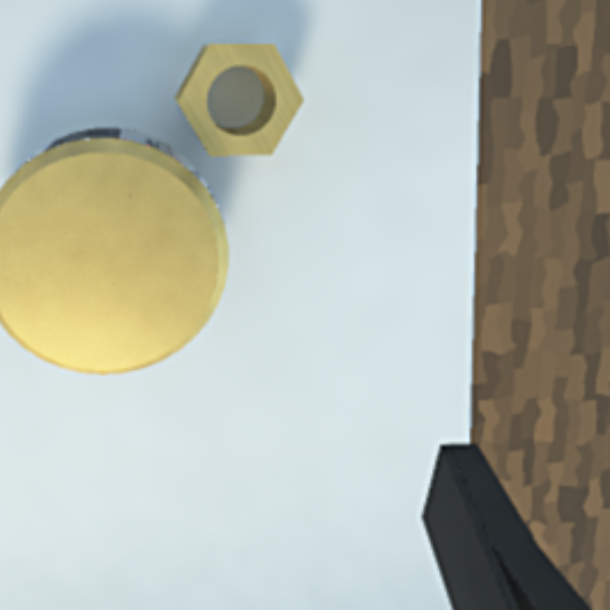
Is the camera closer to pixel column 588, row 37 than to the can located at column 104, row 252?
no
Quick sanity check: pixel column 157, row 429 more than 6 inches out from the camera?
yes
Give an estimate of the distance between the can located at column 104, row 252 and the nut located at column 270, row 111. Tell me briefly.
The distance is about 3.0 inches.
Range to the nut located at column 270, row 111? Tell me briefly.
I'd estimate 7.8 inches.
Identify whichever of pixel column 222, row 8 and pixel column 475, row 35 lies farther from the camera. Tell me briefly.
The farther one is pixel column 475, row 35.
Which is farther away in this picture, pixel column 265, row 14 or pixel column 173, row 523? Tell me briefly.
pixel column 173, row 523
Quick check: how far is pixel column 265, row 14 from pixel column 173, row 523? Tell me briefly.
Close to 8.7 inches.
